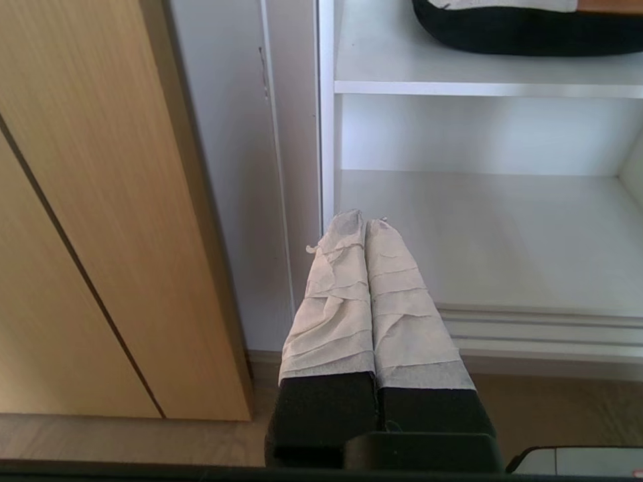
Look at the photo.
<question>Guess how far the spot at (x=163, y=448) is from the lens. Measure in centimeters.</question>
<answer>69.7 centimeters</answer>
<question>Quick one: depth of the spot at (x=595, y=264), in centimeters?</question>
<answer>86.9 centimeters</answer>
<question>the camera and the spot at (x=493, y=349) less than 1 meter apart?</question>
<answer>Yes</answer>
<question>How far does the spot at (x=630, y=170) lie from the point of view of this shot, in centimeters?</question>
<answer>104.7 centimeters</answer>
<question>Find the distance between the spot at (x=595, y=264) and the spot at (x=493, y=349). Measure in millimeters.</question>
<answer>295 millimeters</answer>
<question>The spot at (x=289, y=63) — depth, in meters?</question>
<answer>0.456 meters</answer>
